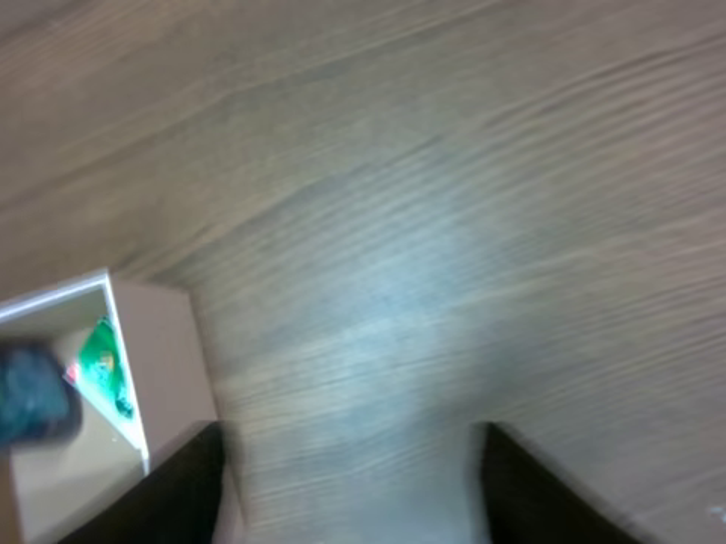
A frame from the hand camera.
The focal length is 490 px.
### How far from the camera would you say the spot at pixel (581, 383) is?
approximately 34.3 cm

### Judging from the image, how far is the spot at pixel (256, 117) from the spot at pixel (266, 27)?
approximately 8.1 cm

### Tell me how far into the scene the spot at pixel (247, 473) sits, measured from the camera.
approximately 36.3 cm

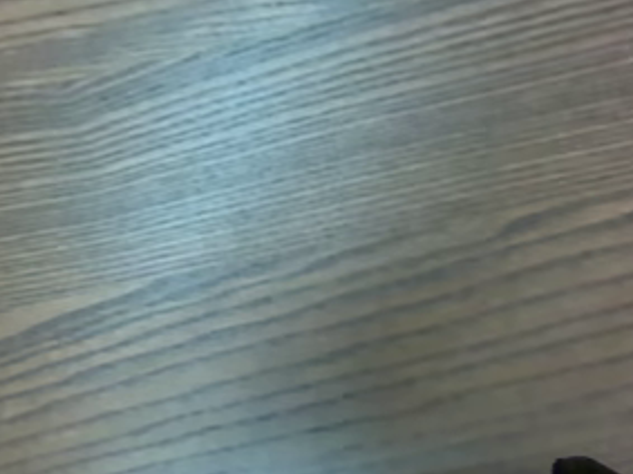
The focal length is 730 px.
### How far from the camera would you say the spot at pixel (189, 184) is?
approximately 29.9 cm

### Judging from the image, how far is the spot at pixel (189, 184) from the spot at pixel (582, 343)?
approximately 17.0 cm

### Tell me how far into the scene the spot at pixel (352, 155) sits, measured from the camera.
approximately 30.1 cm

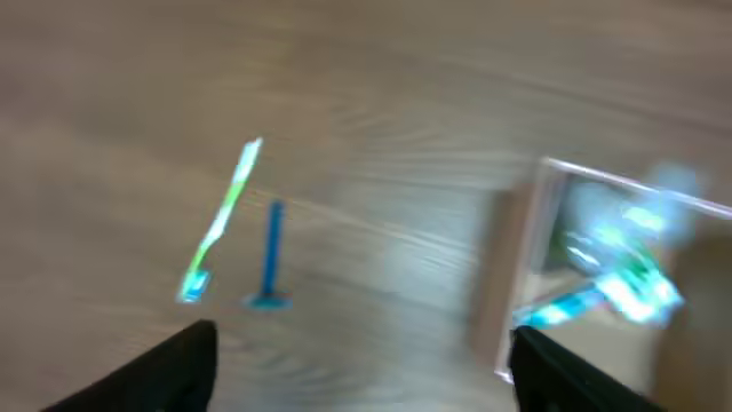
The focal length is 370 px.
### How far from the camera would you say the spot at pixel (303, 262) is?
approximately 40.6 cm

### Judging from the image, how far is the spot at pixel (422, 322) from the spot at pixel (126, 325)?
approximately 31.9 cm

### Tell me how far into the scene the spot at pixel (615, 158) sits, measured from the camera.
approximately 42.2 cm

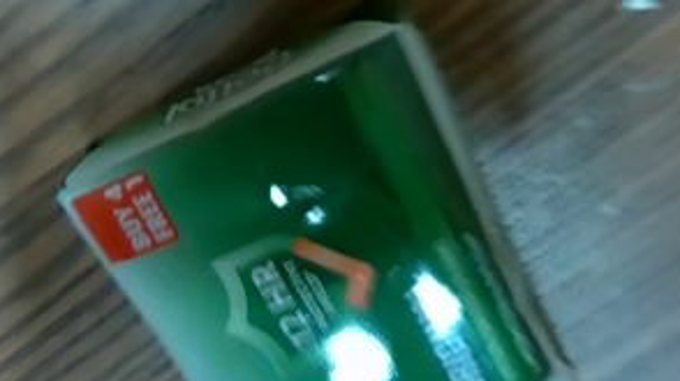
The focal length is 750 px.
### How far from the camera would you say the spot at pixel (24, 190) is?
approximately 12.7 cm

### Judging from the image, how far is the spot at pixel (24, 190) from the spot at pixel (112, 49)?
approximately 3.0 cm

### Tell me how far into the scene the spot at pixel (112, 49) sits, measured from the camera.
approximately 11.7 cm

